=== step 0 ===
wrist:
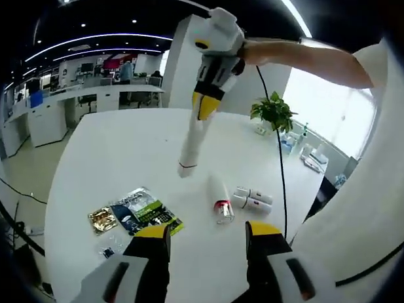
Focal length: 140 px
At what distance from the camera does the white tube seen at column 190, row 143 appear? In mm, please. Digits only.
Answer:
268
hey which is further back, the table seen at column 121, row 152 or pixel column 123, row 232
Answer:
table seen at column 121, row 152
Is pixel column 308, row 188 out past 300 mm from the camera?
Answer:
Yes
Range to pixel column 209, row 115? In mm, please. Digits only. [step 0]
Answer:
253
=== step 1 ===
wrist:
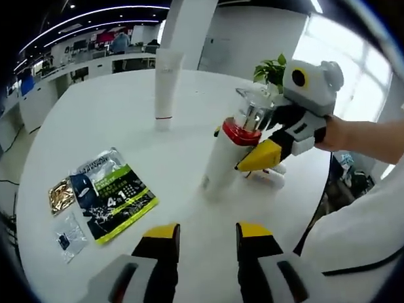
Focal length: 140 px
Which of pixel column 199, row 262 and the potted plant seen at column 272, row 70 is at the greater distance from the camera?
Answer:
potted plant seen at column 272, row 70
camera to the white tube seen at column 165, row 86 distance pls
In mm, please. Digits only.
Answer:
252
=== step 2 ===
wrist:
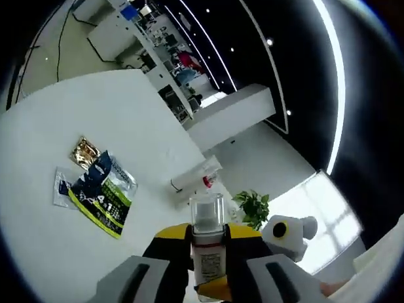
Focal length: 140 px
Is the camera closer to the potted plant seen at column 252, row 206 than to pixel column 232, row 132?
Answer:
Yes
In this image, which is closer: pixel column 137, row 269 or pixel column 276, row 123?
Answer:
pixel column 137, row 269
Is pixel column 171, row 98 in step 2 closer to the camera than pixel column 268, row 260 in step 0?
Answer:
No
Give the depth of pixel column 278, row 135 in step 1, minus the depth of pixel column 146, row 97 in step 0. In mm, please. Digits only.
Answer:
-2904
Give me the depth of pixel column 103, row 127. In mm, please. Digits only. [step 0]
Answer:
602
